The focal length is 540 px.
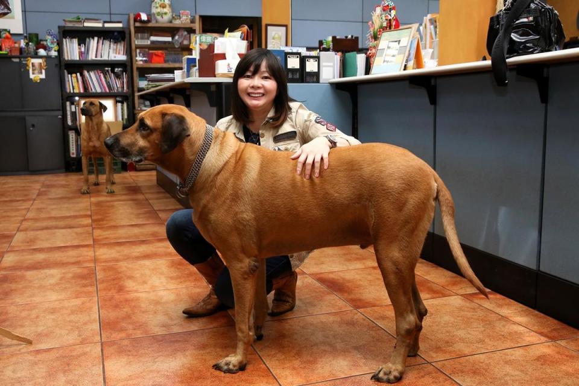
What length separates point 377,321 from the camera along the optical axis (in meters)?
2.37

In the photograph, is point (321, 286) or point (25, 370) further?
point (321, 286)

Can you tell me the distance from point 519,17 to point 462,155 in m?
0.80

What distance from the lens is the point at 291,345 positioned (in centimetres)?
217

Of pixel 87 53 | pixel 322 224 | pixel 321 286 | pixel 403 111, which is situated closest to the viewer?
pixel 322 224

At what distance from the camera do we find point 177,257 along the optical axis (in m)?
3.47

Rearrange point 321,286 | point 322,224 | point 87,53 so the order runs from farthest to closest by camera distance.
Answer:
1. point 87,53
2. point 321,286
3. point 322,224

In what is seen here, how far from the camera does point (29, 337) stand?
2.25 m

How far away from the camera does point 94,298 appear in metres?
2.73

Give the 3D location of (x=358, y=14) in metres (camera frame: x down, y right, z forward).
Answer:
(-3.12, 1.21, 9.44)

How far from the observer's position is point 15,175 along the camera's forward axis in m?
7.79

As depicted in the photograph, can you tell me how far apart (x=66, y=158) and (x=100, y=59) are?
5.12ft

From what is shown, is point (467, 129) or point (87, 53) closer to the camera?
point (467, 129)

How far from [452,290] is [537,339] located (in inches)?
25.4

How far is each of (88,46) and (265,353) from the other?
7.14 metres

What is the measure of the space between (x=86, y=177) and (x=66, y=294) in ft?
11.7

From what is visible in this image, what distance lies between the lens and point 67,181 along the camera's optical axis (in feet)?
23.2

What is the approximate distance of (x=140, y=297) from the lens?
2740 millimetres

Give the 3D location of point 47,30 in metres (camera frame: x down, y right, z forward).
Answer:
(-2.38, -3.54, 7.92)

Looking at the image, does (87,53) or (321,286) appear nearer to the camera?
(321,286)

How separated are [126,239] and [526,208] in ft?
8.97

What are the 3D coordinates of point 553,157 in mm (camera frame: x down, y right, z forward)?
(-156, 1150, 2354)

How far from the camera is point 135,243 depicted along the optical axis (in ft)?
12.6
